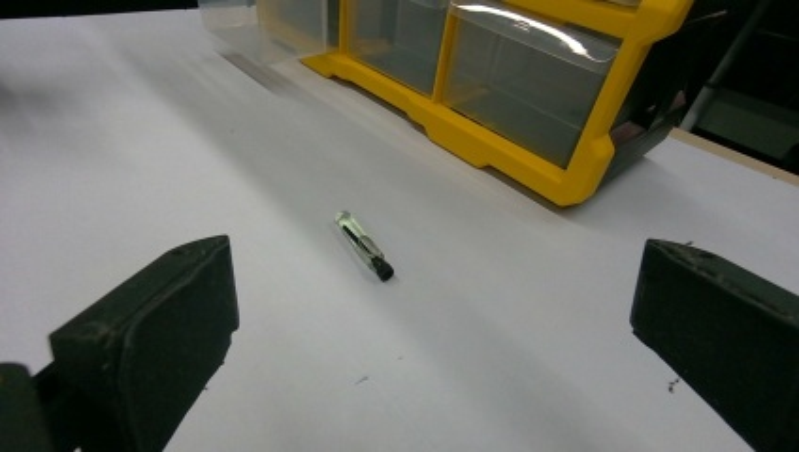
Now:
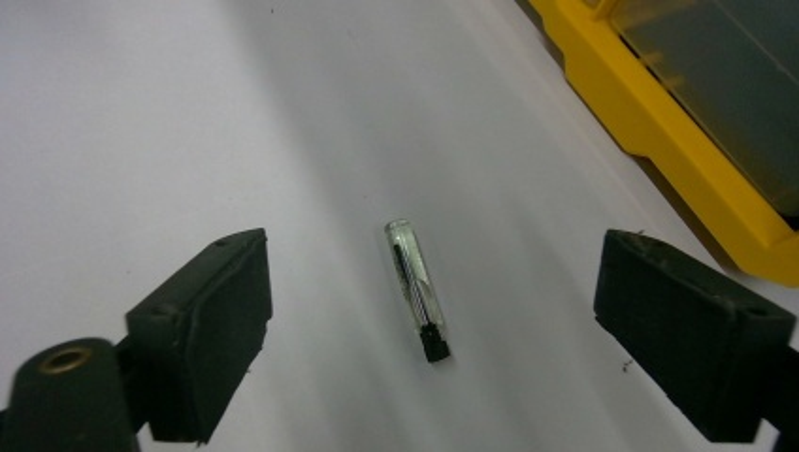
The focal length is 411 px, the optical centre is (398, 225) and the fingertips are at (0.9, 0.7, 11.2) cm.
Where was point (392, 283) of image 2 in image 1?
[346, 245]
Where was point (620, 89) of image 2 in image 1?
[461, 132]
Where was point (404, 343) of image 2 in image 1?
[361, 276]
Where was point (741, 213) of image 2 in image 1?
[541, 170]
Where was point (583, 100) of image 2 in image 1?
[444, 148]
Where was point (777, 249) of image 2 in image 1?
[564, 181]
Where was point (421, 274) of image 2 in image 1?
[363, 232]
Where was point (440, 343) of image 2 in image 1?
[386, 266]
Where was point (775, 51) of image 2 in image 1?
[538, 105]
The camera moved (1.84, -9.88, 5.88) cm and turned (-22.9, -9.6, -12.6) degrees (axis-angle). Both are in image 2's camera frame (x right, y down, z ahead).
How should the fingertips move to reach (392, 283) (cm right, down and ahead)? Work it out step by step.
In image 1: (346, 245)
Lens distortion: small
Corrected for the turn = (346, 245) rotated by (22.9, 9.6, 12.6) degrees = (430, 71)
Parallax in y = 71 - 283 = -212 px
Pixels from centre = 71 - 225 = -154 px
Depth = (focal length * move down - pixels from centre * move ahead) / parallax = (411 * (-9.88) - (-154) * 5.88) / (-212) = (-4060.68 - (-905.52)) / (-212) = -3155.16 / (-212) = 14.9 cm
Right of the camera = (x - centre x) * depth / focal length = (392 - 398) * 14.9 / 411 = -0.2 cm
Down from the camera = (y - centre y) * depth / focal length = (283 - 225) * 14.9 / 411 = 2.1 cm
From the fingertips = (right, down, depth) - fingertips = (-0.2, 2.1, 14.9) - (0.9, 0.7, 11.2) = (-1.1, 1.4, 3.7) cm
Between the fingers? no
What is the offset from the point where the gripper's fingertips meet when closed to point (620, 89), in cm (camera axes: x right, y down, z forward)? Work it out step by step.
In image 1: (461, 132)
Lens distortion: small
Corrected for the turn = (461, 132) rotated by (22.9, 9.6, 12.6) degrees = (600, -49)
Parallax in y = -49 - 89 = -138 px
Pixels from centre = -49 - 225 = -274 px
Depth = (focal length * move down - pixels from centre * move ahead) / parallax = (411 * (-9.88) - (-274) * 5.88) / (-138) = (-4060.68 - (-1611.12)) / (-138) = -2449.56 / (-138) = 17.8 cm
Right of the camera = (x - centre x) * depth / focal length = (620 - 398) * 17.8 / 411 = 9.6 cm
Down from the camera = (y - centre y) * depth / focal length = (89 - 225) * 17.8 / 411 = -5.9 cm
From the fingertips = (right, down, depth) - fingertips = (9.6, -5.9, 17.8) - (0.9, 0.7, 11.2) = (8.7, -6.6, 6.6) cm
Between the fingers? no
